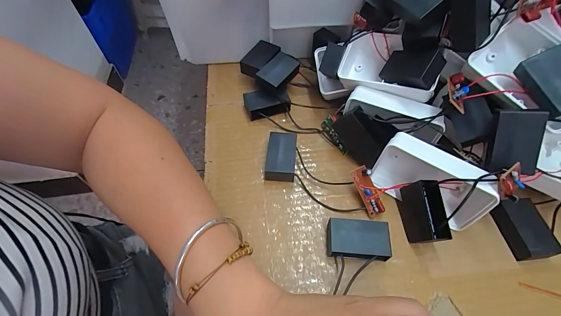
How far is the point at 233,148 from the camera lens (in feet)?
0.954

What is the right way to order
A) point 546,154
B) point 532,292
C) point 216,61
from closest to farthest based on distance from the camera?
point 532,292, point 546,154, point 216,61

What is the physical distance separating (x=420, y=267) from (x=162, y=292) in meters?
0.321

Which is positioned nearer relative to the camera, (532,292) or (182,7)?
(532,292)

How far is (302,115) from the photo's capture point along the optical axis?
0.310 m

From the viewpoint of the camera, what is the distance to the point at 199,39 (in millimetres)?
332

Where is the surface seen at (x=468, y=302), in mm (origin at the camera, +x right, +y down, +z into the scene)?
(144, 111, 211)

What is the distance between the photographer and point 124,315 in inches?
12.22

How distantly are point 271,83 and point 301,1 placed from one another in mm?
85

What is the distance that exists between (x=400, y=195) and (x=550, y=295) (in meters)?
0.128

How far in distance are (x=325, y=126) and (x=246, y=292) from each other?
0.190 meters

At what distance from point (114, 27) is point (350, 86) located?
5.244 ft

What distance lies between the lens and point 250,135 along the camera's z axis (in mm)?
300

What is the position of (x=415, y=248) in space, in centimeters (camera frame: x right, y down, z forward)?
(11.4, 7.7, 23.5)

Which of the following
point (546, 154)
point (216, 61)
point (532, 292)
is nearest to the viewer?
point (532, 292)

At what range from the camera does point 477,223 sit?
24.8 cm

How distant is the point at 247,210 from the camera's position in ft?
0.818

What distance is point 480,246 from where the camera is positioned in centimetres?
23.8

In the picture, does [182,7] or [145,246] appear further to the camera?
[145,246]

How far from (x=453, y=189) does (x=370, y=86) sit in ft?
0.387

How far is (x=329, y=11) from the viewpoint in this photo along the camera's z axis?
29.1cm

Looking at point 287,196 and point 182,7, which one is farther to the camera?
point 182,7

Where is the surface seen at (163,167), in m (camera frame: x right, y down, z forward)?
(-0.088, 0.007, 0.207)
